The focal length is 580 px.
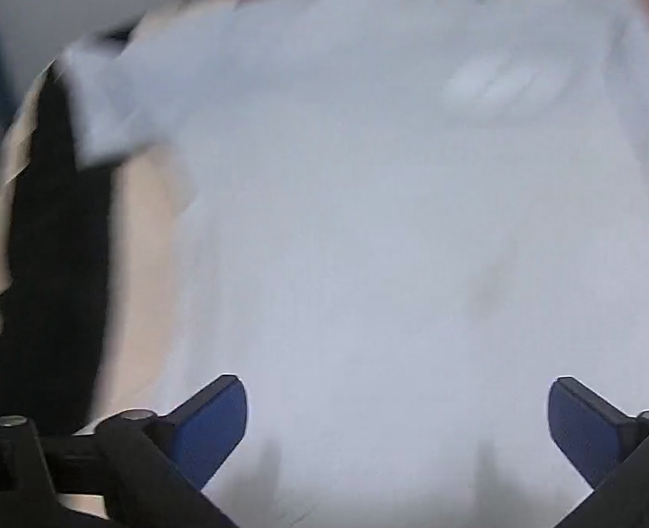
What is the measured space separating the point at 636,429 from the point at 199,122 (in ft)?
1.687

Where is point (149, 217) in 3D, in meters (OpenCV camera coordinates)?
(-0.150, -0.038, 0.476)

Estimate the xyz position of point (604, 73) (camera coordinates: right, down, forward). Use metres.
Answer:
(0.297, -0.207, 0.544)

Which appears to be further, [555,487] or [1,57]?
[1,57]

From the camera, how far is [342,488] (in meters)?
0.327

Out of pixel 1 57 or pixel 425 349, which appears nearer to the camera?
pixel 425 349

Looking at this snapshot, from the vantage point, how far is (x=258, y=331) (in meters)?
0.402

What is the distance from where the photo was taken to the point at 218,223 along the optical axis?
0.466 metres

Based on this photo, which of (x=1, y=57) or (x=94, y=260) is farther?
(x=1, y=57)

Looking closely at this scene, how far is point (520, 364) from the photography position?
1.191 feet

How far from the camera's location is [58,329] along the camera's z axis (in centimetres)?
40.1

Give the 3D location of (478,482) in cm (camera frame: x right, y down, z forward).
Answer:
(8.8, 13.1, 31.7)

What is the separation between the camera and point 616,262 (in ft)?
1.316

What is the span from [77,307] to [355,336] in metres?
0.213

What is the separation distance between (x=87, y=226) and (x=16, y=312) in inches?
3.88

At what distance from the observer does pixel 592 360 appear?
0.354m

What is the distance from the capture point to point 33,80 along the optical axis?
1.659 m

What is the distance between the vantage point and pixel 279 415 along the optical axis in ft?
1.177

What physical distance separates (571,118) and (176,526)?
54.0cm

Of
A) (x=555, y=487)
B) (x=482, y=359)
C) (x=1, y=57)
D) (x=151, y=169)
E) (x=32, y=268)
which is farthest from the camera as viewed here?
(x=1, y=57)

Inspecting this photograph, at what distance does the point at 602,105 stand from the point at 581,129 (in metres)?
0.053

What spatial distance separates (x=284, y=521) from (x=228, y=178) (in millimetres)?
292

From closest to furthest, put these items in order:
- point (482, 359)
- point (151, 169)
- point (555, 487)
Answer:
point (555, 487) < point (482, 359) < point (151, 169)
